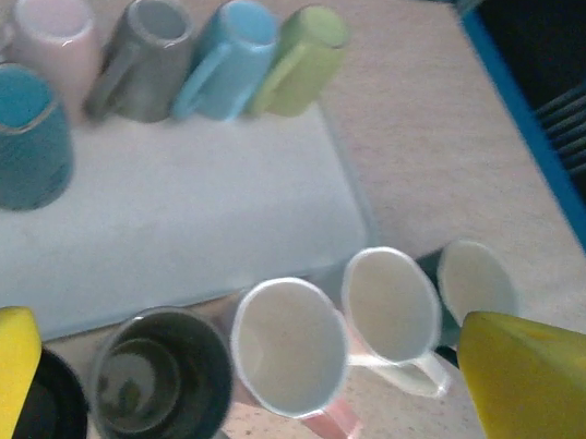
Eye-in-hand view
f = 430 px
1. Suppose the camera were aimed squarely at the dark green mug at pixel (467, 275). Which way, left or right, should it pan to center the blue mug at pixel (14, 150)?
left
2. If the camera were pointing due north, would the task mug at pixel (314, 35) be east or west of the blue mug at pixel (14, 150)?
east
3. If this photo were turned upside down, which would then appear higher in it: the dark green mug at pixel (467, 275) or the blue mug at pixel (14, 150)?
the dark green mug
4. To keep a tool well away from the task mug at pixel (314, 35), on which side of the dark green mug at pixel (467, 275) should it wait, right or left in the image?
right
